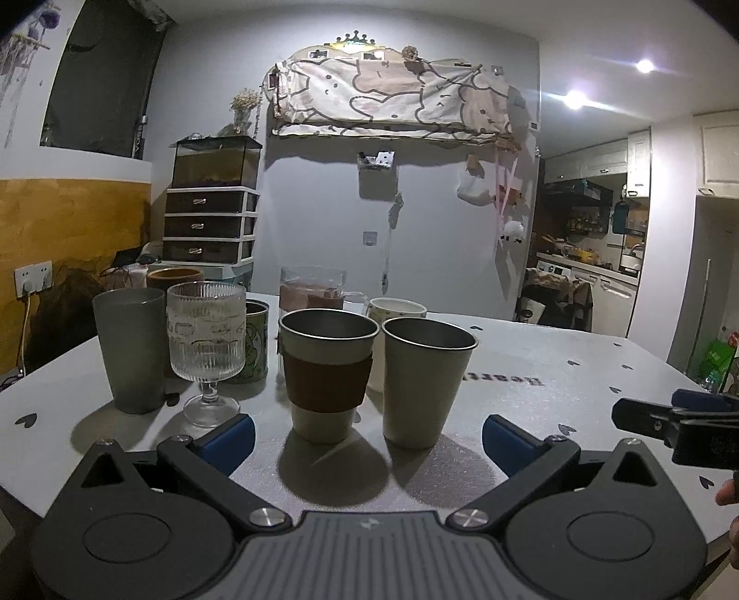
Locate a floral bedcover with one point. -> I don't see the floral bedcover anywhere in the frame.
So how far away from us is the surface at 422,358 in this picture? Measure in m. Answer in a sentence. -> In this image, the depth of the surface at 422,358 is roughly 0.269 meters.
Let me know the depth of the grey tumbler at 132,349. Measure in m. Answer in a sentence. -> The distance between the lens and the grey tumbler at 132,349 is 0.264 meters.
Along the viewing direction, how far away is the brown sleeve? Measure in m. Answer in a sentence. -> In this image, the depth of the brown sleeve is roughly 0.267 meters.
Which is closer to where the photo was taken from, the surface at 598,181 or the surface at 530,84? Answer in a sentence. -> Comparing how far the surface at 598,181 and the surface at 530,84 are from the camera, the nearer is the surface at 530,84.
